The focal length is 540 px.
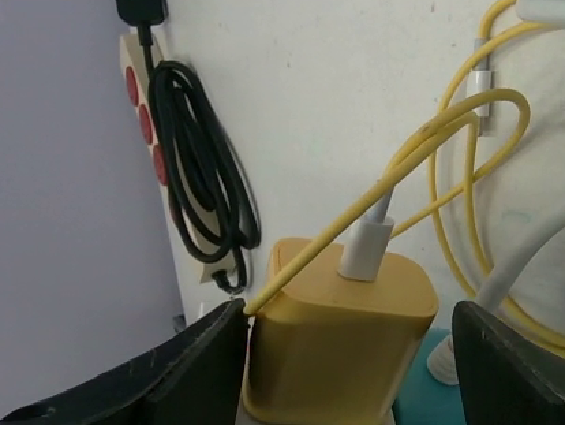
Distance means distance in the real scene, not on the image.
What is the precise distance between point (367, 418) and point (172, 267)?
60.2cm

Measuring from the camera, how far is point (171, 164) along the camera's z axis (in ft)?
1.365

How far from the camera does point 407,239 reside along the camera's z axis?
22.5cm

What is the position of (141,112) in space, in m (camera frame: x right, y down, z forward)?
(-0.124, -0.088, 0.505)

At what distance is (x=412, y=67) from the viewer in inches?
7.97

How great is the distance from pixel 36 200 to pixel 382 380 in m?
0.595

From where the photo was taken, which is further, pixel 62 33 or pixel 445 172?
pixel 62 33

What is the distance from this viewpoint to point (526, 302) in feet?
0.558

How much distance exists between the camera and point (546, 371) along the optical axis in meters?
0.087

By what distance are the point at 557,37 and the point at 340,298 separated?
0.095 meters

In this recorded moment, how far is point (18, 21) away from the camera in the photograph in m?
0.617

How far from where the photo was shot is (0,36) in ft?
2.010

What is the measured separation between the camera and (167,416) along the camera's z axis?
0.088m

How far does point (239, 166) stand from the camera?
39.6 cm

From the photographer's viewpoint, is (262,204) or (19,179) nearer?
(262,204)

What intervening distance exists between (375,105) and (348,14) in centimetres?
4.1

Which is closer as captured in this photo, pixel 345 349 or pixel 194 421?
pixel 194 421

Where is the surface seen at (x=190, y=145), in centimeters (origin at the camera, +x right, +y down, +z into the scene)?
(-6.8, -5.0, 42.2)

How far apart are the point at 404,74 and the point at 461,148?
0.135ft

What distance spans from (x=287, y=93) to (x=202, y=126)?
135 mm

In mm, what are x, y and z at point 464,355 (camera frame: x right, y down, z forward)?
(46, 36, 128)

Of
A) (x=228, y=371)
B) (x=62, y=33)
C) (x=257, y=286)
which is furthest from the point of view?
(x=62, y=33)

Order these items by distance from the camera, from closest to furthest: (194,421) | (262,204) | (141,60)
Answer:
(194,421) → (262,204) → (141,60)
